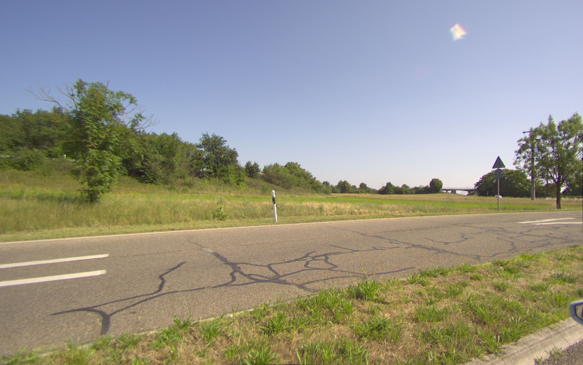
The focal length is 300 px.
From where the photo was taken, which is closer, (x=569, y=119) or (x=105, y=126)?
(x=105, y=126)

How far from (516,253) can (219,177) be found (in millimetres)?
49285

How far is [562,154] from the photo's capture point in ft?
78.1

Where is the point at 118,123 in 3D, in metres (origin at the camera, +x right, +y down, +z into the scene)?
(-7.01, -2.36, 11.98)

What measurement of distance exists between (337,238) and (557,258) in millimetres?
4510

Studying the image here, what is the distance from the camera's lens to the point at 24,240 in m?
7.28

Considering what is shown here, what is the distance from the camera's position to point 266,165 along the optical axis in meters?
70.9

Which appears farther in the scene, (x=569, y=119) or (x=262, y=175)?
(x=262, y=175)

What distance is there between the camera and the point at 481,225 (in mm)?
10982

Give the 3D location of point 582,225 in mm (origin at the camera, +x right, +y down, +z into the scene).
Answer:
(10816, 1460, 11212)

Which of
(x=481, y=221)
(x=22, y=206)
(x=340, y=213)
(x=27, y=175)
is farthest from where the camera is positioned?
(x=27, y=175)

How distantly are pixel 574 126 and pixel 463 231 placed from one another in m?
23.0

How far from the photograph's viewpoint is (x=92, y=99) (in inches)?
436

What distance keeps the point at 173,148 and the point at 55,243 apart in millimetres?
40666

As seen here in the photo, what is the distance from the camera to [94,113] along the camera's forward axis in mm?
10839

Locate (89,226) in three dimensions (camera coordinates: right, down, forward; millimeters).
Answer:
(-6666, 1294, 9764)

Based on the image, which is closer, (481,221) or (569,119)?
(481,221)

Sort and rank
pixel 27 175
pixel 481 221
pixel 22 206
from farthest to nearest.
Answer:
pixel 27 175, pixel 481 221, pixel 22 206

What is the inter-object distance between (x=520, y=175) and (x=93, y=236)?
29768 millimetres

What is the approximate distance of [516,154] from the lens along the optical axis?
83.6ft

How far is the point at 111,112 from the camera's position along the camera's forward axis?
38.9 ft

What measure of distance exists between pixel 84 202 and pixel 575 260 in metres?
13.8

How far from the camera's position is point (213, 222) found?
35.8ft
